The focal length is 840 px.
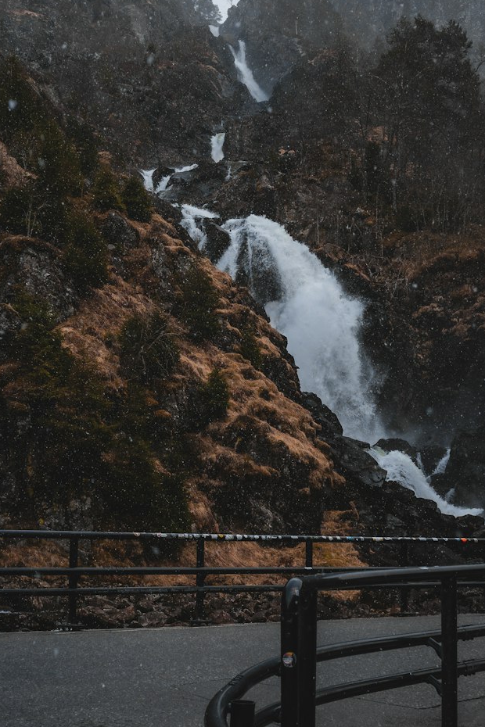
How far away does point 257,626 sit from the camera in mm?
12163

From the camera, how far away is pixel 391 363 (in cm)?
4260

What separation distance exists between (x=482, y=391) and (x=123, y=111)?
131 feet

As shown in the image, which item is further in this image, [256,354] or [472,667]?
[256,354]

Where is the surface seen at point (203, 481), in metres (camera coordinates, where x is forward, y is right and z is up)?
(24.54, -1.13, -3.47)

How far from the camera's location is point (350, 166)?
2292 inches

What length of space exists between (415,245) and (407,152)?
37.4ft

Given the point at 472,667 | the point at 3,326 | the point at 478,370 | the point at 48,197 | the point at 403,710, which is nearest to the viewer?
the point at 472,667

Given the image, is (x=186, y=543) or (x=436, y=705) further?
(x=186, y=543)

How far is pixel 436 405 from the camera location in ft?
140

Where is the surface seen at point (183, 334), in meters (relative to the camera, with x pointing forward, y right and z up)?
(29.77, -2.08, 1.03)

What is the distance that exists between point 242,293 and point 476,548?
13752mm

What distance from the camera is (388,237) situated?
5185cm

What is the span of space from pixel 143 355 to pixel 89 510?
615 cm

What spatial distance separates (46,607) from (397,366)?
26.7m

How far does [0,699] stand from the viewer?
6423mm

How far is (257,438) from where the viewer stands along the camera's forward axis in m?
26.2

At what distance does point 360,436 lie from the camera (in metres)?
38.3

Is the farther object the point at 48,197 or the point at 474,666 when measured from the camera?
the point at 48,197

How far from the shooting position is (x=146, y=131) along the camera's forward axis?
224 ft

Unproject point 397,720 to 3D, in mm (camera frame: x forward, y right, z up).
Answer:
(6009, 1120, -2574)

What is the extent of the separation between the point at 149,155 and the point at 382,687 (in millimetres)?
64999

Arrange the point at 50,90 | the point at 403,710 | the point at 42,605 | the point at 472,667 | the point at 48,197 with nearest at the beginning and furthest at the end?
the point at 472,667 < the point at 403,710 < the point at 42,605 < the point at 48,197 < the point at 50,90
